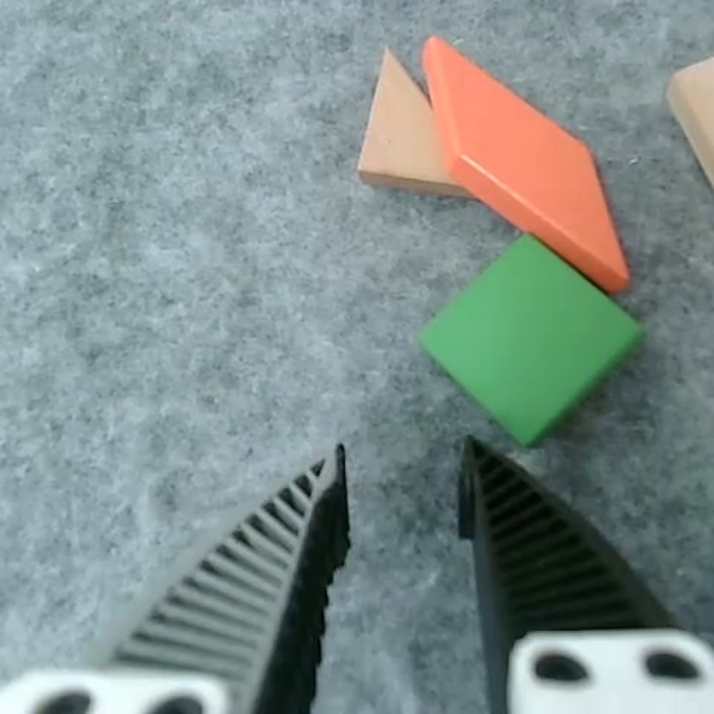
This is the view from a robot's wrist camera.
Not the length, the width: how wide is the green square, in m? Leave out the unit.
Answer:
0.034
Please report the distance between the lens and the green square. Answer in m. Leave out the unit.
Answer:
0.139
